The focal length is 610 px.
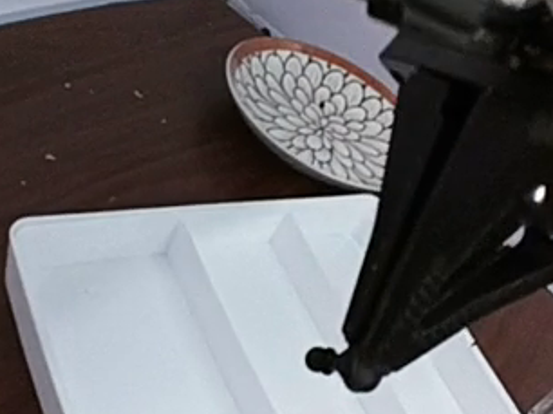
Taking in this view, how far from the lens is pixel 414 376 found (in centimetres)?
39.2

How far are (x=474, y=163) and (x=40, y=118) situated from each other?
0.356m

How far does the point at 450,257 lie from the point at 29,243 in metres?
0.236

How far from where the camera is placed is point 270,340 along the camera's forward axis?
363mm

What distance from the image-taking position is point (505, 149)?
0.140m

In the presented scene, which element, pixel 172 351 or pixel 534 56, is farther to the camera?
pixel 172 351

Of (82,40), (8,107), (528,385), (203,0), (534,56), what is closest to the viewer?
(534,56)

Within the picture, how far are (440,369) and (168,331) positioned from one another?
0.626 feet

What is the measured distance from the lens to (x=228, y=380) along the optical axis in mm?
325

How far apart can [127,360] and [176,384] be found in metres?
0.029

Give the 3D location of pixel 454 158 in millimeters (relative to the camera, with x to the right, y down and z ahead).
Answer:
(45, -13, 150)

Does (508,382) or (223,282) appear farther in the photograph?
(508,382)

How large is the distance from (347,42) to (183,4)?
0.185m

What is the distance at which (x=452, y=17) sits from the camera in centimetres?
12.4

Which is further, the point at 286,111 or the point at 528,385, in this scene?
the point at 286,111

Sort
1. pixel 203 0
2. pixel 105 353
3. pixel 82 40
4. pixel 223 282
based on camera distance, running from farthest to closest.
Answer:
pixel 203 0, pixel 82 40, pixel 223 282, pixel 105 353

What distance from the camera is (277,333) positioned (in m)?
0.369

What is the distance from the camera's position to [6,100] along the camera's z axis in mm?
419

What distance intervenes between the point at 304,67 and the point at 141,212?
0.302 meters

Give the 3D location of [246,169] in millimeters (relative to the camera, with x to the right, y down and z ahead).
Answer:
(-23, -30, 476)

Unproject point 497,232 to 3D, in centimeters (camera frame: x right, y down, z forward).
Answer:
(5.7, 0.6, 15.0)

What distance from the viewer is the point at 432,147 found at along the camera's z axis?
161 mm

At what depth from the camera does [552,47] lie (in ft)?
0.465
